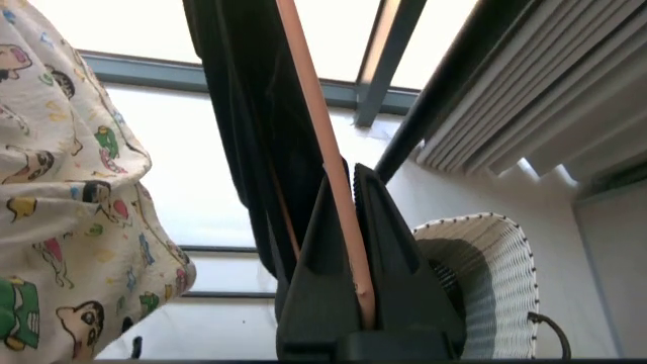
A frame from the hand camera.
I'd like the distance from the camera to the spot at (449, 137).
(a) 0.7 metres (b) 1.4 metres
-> b
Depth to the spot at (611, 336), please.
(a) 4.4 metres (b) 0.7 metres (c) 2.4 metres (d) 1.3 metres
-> d
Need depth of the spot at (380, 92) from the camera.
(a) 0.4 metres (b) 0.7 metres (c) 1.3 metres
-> c
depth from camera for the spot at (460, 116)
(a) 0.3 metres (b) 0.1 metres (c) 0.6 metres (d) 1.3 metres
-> d
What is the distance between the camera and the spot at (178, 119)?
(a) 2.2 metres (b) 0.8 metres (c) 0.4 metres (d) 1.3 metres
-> d
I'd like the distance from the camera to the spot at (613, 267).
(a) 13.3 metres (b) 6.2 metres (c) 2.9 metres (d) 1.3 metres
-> d
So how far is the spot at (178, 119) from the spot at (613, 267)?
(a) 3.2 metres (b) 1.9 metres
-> b
